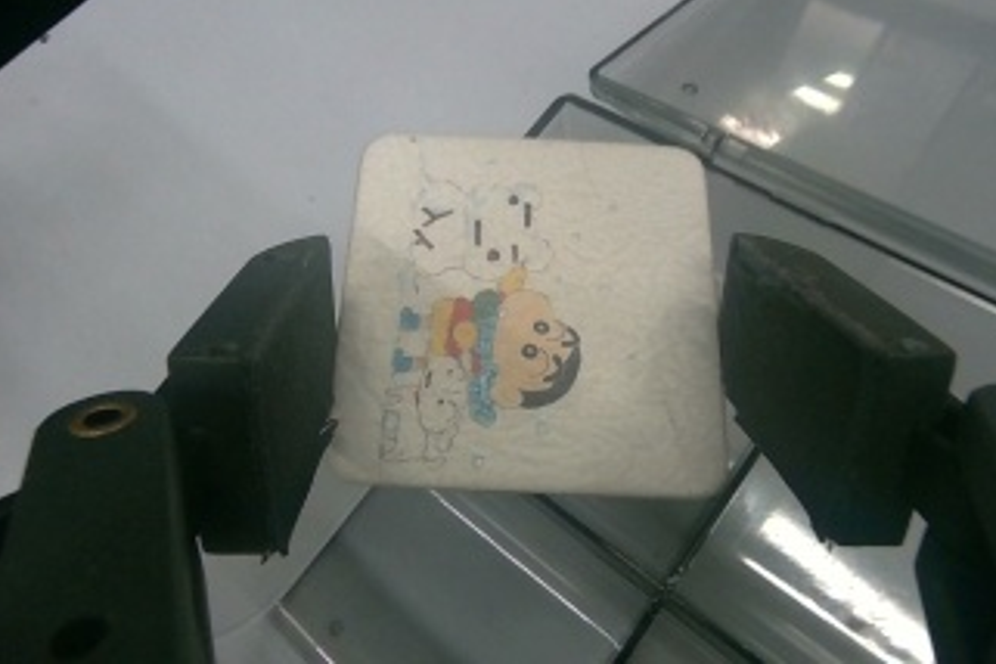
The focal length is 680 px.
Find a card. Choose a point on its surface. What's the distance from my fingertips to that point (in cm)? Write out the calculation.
Where the fingertips would meet: at (533, 330), depth ≈ 11.2 cm
Card: at (529, 358), depth ≈ 8.7 cm
Ahead = object depth − fingertip depth = 8.7 − 11.2 = -2.5 cm
Right of the fingertips ≈ -0.2 cm
Down from the fingertips ≈ 0.2 cm
Distance = √(ahead² + right² + down²) = √((-2.5)² + (-0.2)² + 0.2²) = 2.5 cm
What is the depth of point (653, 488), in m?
0.083
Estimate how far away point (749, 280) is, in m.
0.087
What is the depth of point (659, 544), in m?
0.129
